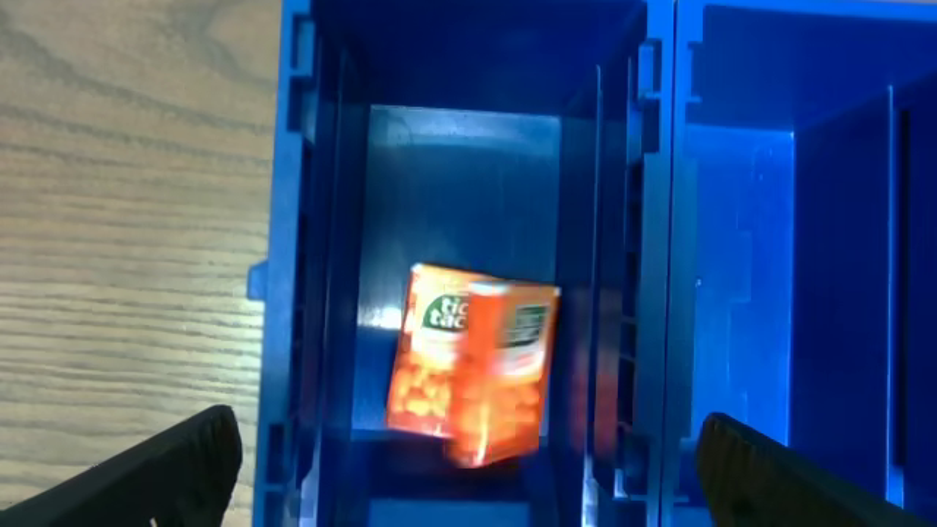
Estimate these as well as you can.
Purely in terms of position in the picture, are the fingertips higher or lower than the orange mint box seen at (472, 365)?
lower

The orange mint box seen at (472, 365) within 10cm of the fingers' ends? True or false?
true

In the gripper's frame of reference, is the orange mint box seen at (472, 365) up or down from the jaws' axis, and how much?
down 3.0cm

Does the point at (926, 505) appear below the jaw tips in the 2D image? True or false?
true

